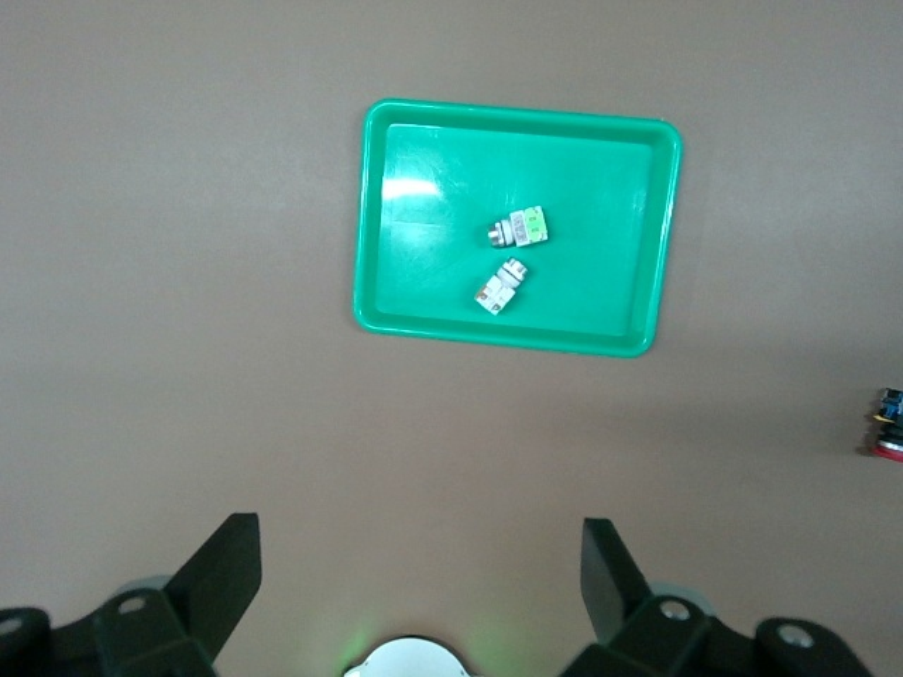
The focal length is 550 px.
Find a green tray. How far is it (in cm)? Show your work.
Location: (446, 169)
Edges: (360, 215), (667, 241)
Size in the image = √((667 - 360)² + (241 - 215)²) = 308 px
Physical size ≈ 33.4 cm
Distance = focal length · physical size / size in the image = 550 · 33.4 / 308 = 59.6 cm
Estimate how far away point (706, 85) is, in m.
0.577
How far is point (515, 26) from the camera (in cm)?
57.8
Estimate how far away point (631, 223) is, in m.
0.606
